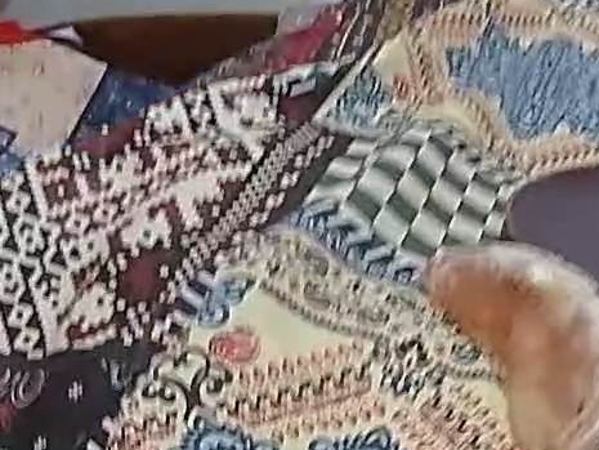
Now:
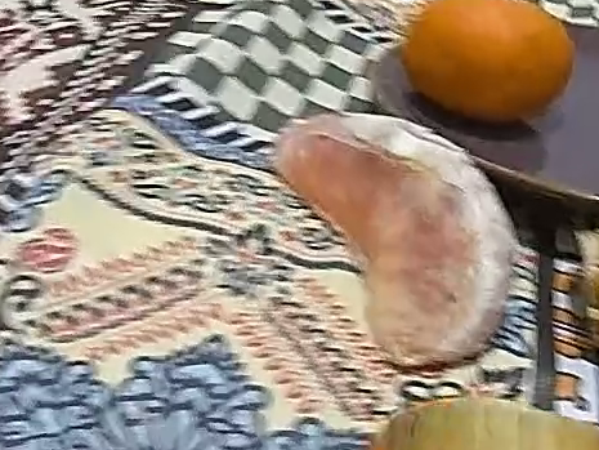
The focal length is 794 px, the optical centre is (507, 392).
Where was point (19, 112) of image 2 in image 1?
[192, 217]
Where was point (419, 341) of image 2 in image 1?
[552, 442]
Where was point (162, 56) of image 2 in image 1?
[322, 181]
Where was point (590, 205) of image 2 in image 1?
out of view
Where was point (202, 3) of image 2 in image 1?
[351, 134]
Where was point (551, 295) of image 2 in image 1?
out of view
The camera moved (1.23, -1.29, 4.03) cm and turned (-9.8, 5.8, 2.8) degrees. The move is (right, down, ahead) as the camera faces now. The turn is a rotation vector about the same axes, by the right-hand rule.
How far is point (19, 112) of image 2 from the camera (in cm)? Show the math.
Same point in image 1: (192, 217)
Lens distortion: too large to triangulate
Estimated depth ≈ 23.5 cm
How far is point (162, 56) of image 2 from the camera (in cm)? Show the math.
Same point in image 1: (322, 181)
Lens distortion: too large to triangulate
Estimated depth ≈ 26.8 cm
